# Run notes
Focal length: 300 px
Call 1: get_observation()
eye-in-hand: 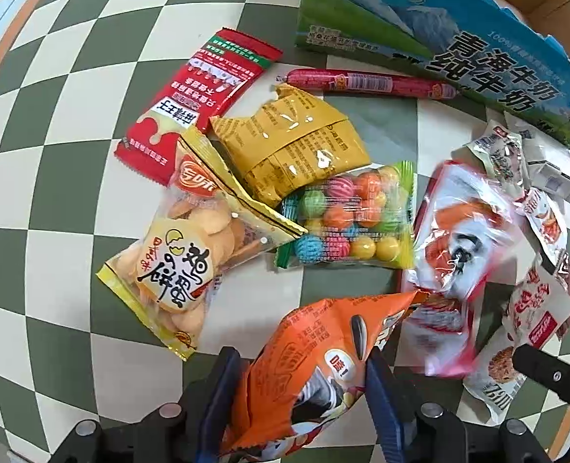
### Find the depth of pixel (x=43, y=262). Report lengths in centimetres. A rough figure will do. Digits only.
19

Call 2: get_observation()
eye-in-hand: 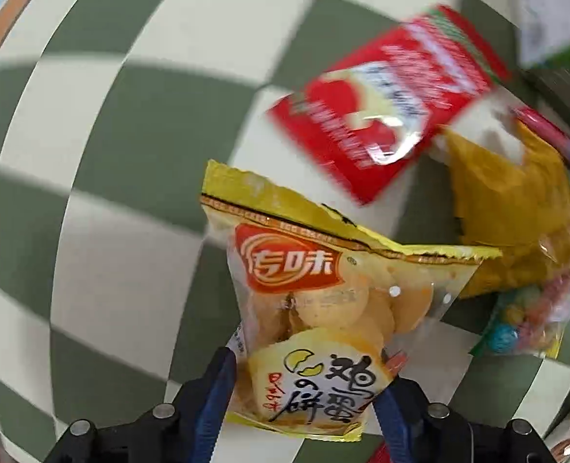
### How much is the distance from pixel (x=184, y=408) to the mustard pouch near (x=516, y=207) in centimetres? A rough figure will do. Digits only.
15

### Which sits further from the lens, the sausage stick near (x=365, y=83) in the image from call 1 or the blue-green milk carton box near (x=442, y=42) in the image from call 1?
sausage stick

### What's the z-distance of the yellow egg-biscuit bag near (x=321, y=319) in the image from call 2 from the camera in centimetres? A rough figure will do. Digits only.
8

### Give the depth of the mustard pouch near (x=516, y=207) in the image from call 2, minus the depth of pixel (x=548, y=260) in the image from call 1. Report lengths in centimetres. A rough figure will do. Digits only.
-12

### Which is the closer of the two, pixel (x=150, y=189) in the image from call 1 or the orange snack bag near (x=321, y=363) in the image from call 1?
orange snack bag near (x=321, y=363) in the image from call 1

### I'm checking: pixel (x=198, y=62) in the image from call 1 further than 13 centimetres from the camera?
Yes.

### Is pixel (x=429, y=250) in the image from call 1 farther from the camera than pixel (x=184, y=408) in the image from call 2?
Yes.

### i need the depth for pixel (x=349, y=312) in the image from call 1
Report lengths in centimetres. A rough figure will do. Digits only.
11

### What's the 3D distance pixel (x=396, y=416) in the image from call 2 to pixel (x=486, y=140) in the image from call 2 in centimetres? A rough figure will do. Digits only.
14

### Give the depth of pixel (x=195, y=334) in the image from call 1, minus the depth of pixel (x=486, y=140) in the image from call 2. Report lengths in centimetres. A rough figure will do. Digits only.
6

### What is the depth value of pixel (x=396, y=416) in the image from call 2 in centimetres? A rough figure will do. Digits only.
7

